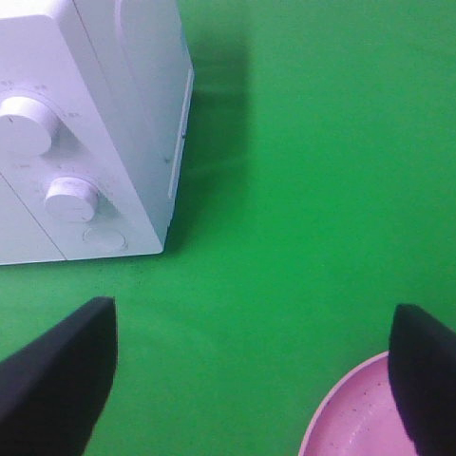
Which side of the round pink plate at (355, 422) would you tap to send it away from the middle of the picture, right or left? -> left
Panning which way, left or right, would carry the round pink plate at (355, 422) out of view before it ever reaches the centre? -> left
